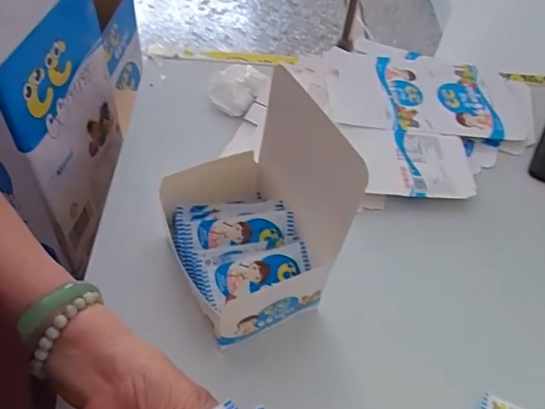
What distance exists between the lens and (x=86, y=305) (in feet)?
1.206

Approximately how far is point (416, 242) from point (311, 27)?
1.622 m

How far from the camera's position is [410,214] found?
567 millimetres

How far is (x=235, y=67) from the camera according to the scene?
2.298 feet

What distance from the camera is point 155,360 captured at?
359mm

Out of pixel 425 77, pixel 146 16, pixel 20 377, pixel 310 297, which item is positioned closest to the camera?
pixel 20 377

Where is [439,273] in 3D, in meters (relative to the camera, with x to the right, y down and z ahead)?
(0.191, 0.079, 0.571)

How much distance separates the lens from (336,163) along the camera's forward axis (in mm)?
384

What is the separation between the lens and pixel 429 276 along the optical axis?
22.64 inches

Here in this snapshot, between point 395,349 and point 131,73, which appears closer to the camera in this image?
point 395,349

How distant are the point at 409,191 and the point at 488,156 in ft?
0.482

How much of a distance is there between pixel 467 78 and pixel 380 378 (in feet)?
1.410

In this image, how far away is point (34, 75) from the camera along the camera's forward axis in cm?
51.4

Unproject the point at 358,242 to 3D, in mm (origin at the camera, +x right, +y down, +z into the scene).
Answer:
(102, 45, 588)

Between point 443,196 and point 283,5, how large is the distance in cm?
183.2

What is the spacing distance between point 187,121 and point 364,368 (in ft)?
1.286

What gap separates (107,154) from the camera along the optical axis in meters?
0.749

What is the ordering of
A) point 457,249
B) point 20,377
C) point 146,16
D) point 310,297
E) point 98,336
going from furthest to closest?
point 146,16, point 457,249, point 310,297, point 98,336, point 20,377

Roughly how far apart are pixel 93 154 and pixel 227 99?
21.0 cm

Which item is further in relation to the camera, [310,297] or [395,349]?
[395,349]

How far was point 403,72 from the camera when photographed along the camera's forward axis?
0.704 metres

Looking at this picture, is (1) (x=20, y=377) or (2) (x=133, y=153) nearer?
(1) (x=20, y=377)

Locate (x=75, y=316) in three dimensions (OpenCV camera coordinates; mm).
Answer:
(-144, 82, 360)
